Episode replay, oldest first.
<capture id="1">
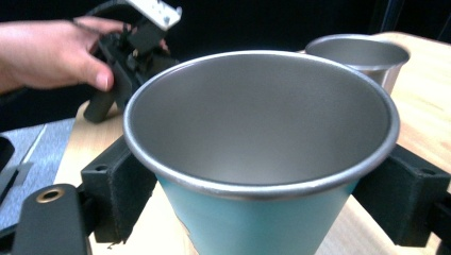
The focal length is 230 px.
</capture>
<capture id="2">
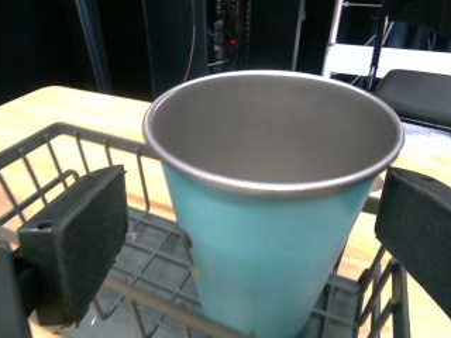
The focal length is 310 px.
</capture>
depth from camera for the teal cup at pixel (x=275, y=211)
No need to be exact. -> 8 cm
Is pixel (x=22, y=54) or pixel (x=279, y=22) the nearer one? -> pixel (x=22, y=54)
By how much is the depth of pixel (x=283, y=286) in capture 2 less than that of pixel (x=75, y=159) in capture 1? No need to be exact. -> 14 cm
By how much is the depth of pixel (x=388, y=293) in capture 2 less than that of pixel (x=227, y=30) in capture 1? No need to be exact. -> 87 cm
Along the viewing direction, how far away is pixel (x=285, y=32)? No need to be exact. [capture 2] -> 153 cm
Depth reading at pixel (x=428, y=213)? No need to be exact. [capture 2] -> 7 cm
